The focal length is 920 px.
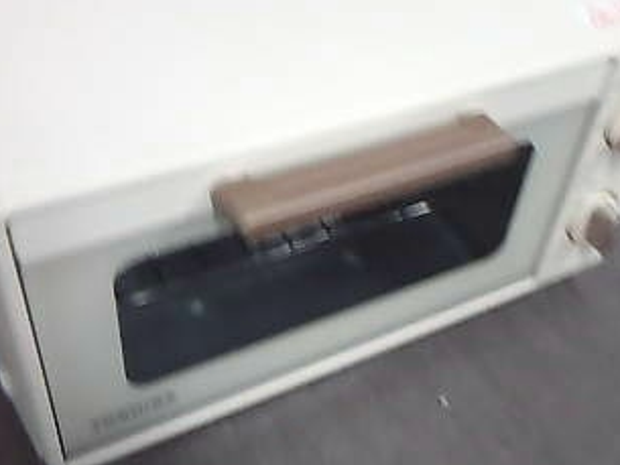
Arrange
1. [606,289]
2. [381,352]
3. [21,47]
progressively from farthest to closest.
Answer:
[606,289]
[381,352]
[21,47]

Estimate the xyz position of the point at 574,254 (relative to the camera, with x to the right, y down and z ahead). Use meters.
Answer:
(0.167, 0.013, 0.571)

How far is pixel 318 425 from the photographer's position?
52.3 centimetres

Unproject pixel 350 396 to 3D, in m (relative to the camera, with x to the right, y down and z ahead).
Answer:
(0.023, 0.097, 0.539)

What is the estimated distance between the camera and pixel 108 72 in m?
0.40

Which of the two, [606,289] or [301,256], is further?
[606,289]

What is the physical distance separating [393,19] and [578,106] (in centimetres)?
10.3

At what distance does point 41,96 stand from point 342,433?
24.4 cm

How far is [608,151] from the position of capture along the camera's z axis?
19.92 inches

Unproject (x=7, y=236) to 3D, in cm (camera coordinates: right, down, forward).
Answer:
(-10.6, 0.2, 35.0)

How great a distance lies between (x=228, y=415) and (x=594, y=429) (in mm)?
215

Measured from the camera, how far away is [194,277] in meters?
0.42

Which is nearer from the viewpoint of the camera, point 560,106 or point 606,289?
point 560,106

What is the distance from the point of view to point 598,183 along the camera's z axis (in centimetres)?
52.5

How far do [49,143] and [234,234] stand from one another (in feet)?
0.27

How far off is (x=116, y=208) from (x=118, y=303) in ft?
0.19

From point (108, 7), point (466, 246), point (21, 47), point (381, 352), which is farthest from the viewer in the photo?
point (381, 352)

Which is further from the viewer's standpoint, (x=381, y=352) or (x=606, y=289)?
(x=606, y=289)

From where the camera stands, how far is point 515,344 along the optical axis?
1.884ft

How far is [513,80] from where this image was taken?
424 millimetres

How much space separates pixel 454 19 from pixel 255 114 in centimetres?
12.7

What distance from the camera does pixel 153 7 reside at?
0.44m

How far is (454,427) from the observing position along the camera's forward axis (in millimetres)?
526
